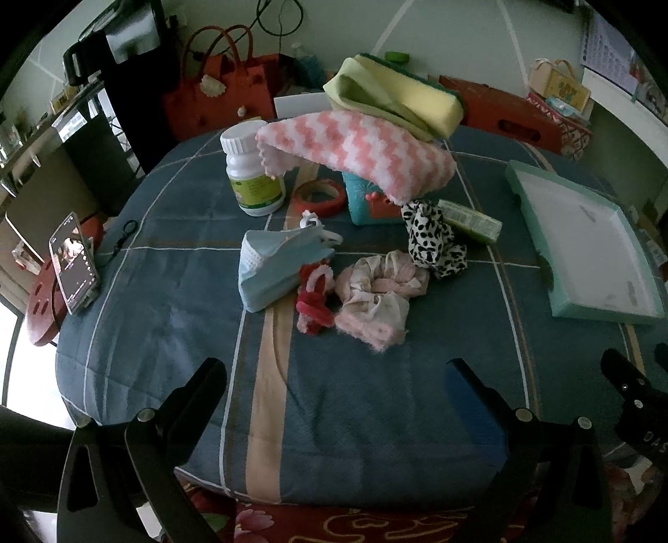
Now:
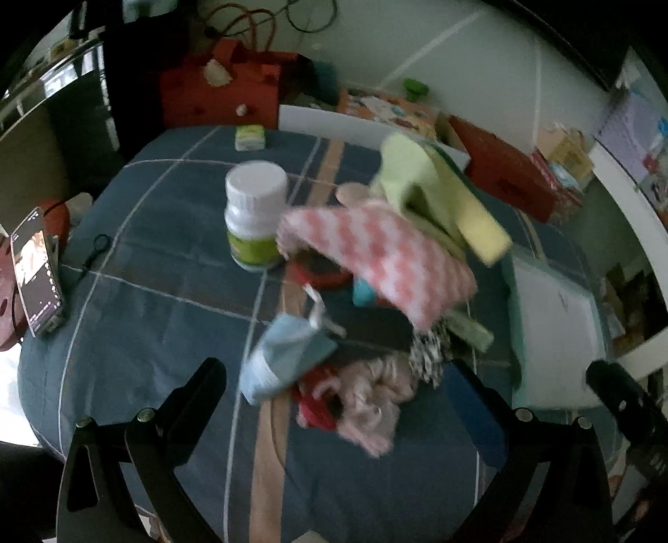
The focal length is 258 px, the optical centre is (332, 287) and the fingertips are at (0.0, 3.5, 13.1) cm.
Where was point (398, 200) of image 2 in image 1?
[336, 92]
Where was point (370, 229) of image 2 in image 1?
[323, 121]
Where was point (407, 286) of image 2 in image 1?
[367, 155]
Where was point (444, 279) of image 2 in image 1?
[405, 147]
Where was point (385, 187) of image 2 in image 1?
[327, 89]
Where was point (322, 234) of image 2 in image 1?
[285, 135]
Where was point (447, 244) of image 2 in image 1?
[406, 126]
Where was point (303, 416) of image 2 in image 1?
[302, 317]
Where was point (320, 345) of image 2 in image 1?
[315, 249]
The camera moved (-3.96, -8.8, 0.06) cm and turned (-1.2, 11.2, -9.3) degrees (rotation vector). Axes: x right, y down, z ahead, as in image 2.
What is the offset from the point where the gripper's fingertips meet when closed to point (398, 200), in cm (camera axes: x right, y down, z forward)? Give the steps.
Same point in image 1: (336, 92)
Lens distortion: too large to triangulate
Depth by eye: about 13.6 cm
Right of the camera: about 3.7 cm
Down from the camera: about -4.9 cm
Offset = (right, down, depth) - fingertips = (3.7, -4.9, 13.6) - (0.0, 3.5, 13.1) = (3.7, -8.4, 0.5) cm
Would closing now pinch that exact spot? no
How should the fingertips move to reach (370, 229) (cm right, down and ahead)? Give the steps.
Same point in image 1: (323, 121)
Lens distortion: too large to triangulate
Depth by eye: about 14.9 cm
Right of the camera = (x - centre x) * depth / focal length = (370 - 332) * 14.9 / 258 = 2.2 cm
Down from the camera = (y - centre y) * depth / focal length = (229 - 287) * 14.9 / 258 = -3.3 cm
Offset = (right, down, depth) - fingertips = (2.2, -3.3, 14.9) - (0.0, 3.5, 13.1) = (2.2, -6.8, 1.8) cm
Would closing now pinch that exact spot? no
